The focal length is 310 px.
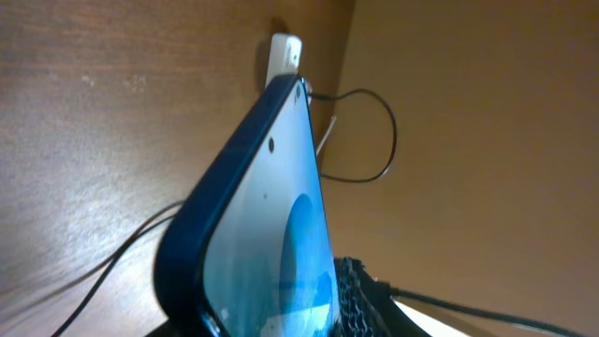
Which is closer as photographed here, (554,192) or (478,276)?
(554,192)

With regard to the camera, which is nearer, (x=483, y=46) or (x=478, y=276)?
(x=483, y=46)

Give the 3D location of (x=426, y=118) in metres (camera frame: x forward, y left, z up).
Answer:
(0.733, -0.305, 0.123)

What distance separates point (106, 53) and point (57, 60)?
0.03 meters

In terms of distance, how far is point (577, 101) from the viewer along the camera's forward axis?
0.60m

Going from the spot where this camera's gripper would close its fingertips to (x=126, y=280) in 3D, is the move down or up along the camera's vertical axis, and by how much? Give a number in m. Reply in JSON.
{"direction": "down", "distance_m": 0.078}

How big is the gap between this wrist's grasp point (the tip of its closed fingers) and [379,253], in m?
0.83

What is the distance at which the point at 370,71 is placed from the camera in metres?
0.77

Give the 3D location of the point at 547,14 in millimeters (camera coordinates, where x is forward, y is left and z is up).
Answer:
(595, -488, 306)

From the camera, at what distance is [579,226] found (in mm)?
643

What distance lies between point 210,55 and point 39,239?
222mm

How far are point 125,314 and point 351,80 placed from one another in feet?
2.27

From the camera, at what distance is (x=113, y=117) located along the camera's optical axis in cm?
24.1

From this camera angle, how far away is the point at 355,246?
903 mm

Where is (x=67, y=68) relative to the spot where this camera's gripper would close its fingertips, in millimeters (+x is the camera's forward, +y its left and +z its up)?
(106, 154, 101)

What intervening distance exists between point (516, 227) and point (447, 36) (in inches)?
18.29

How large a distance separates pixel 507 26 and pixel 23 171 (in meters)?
0.80

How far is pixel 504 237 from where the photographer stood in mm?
713

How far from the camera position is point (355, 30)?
2.511 ft

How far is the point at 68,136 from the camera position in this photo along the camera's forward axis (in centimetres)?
21.3

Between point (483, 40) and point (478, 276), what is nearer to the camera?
point (483, 40)

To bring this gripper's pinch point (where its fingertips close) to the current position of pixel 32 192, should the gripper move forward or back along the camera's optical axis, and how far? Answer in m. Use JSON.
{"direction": "forward", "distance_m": 0.107}

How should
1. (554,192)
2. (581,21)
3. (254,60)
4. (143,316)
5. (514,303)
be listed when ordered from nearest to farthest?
(143,316) → (254,60) → (581,21) → (554,192) → (514,303)

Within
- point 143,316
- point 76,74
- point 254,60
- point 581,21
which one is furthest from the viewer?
point 581,21

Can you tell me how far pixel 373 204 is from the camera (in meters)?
0.84

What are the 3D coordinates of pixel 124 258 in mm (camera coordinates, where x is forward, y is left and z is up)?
(292, 171, -87)

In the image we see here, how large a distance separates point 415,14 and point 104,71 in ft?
2.26
